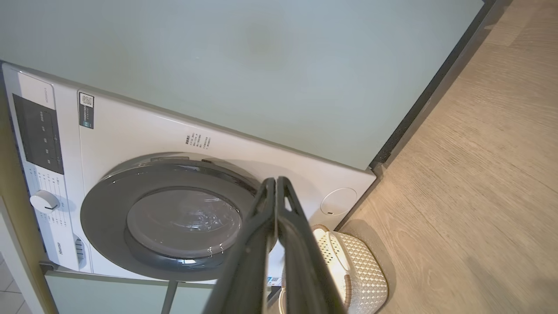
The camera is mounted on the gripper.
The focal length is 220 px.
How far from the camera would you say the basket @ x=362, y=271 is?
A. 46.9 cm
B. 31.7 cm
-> A.
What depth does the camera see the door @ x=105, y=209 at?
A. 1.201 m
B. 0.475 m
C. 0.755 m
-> B.
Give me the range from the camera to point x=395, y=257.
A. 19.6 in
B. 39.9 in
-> A.
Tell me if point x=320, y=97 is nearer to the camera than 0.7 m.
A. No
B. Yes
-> B.
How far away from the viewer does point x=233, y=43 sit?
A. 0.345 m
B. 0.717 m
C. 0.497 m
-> A.
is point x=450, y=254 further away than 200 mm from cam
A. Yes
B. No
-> A.
